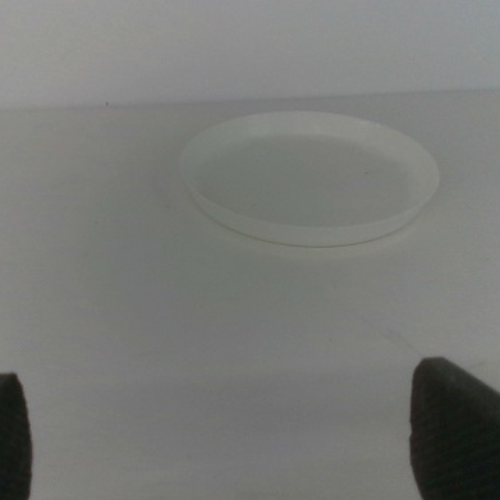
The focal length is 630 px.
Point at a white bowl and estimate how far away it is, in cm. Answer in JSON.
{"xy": [311, 178], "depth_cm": 47.7}
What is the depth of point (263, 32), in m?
0.576
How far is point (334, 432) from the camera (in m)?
0.283
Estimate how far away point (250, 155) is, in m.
0.511
